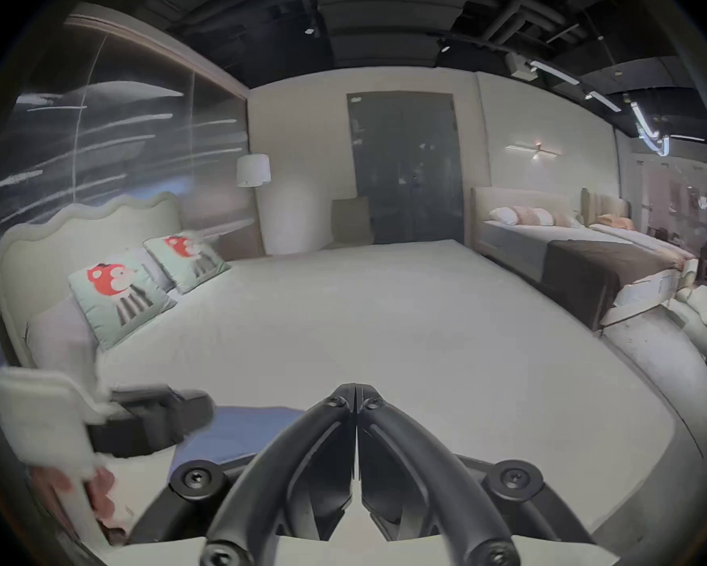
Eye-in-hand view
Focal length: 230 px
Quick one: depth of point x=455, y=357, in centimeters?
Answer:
39.3 cm.
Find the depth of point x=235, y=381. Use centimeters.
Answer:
38.8 cm.
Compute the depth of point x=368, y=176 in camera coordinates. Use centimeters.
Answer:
272.4 cm.
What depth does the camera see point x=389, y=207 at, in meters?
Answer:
2.847 m.
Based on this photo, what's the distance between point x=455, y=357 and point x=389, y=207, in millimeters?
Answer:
2719 mm.
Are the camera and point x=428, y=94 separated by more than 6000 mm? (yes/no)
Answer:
No.
